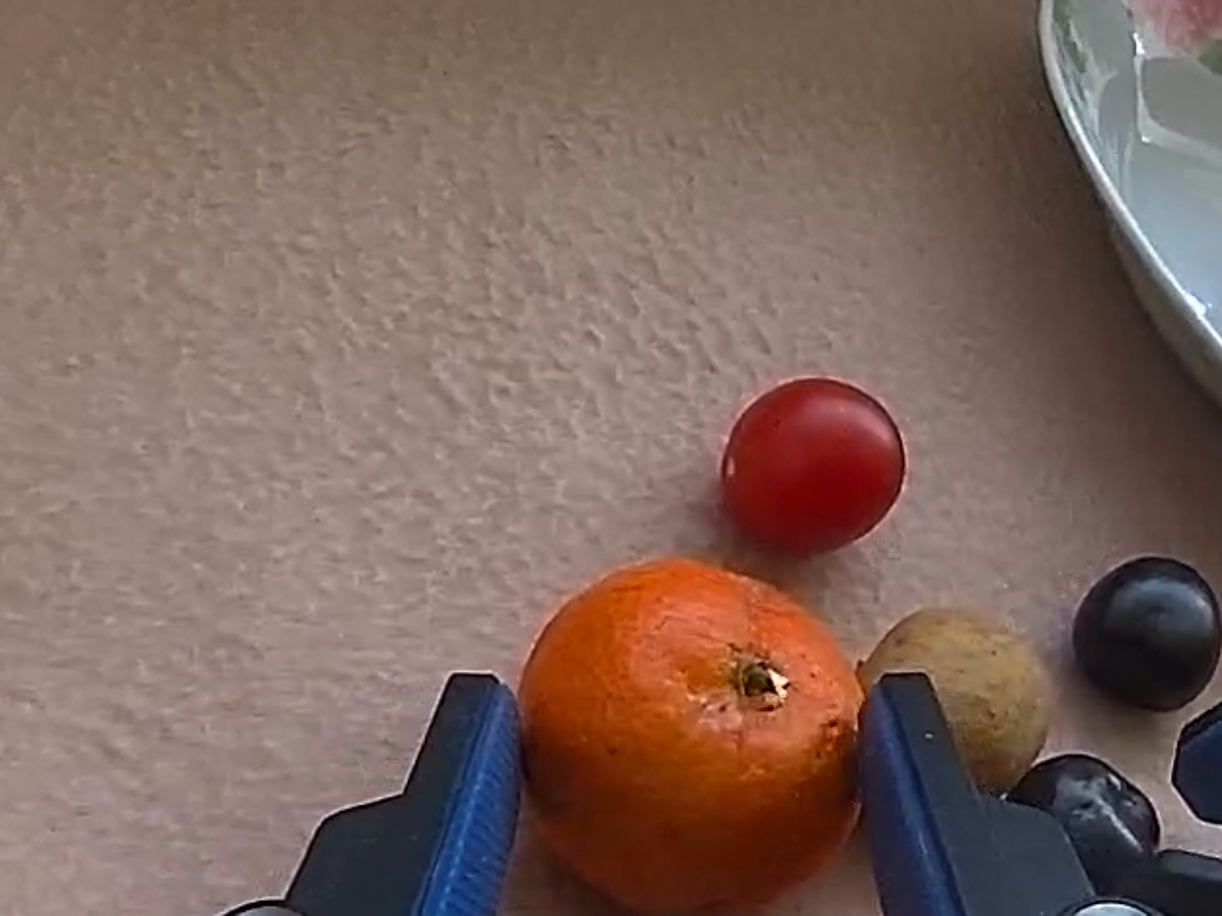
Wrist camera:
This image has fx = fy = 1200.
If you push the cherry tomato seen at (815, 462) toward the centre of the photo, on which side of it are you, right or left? Right
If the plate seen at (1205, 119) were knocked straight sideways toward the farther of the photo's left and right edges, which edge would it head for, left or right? Left
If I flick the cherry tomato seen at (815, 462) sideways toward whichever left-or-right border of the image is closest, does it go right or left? Right
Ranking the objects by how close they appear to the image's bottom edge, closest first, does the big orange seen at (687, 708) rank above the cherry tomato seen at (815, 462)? Yes
